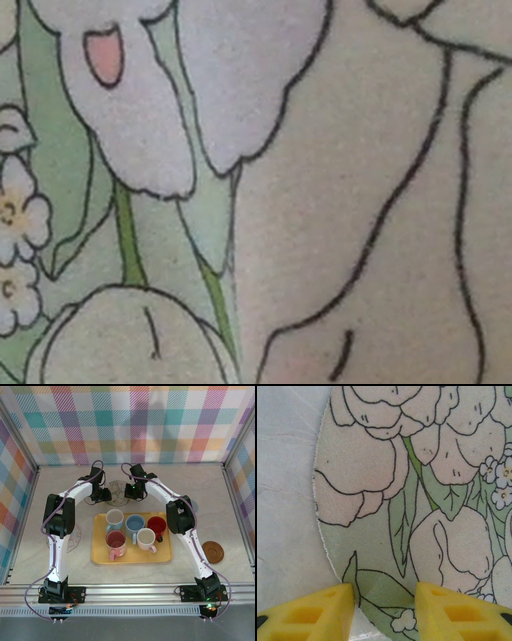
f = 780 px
Need to know if the spot at pixel [146, 43] is further from the camera than the spot at pixel [501, 158]. Answer in JSON. -> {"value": true}
Need to know if the spot at pixel [324, 315] is further from the camera than the spot at pixel [132, 146]. Answer in JSON. -> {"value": false}
Need to know if the spot at pixel [324, 321] is further from the camera than the spot at pixel [135, 68]. Answer in JSON. -> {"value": false}
How far back from the lens is the coaster seen at [318, 162], in millimeters? Answer in JSON. -> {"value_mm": 76}
If you stretched a string from the spot at pixel [247, 109] straight to the coaster seen at [318, 162], how long would it be, in millimeters? Answer in JSON. -> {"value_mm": 11}
The spot at pixel [247, 109] — depth, in millimeters? Answer in JSON. -> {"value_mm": 83}
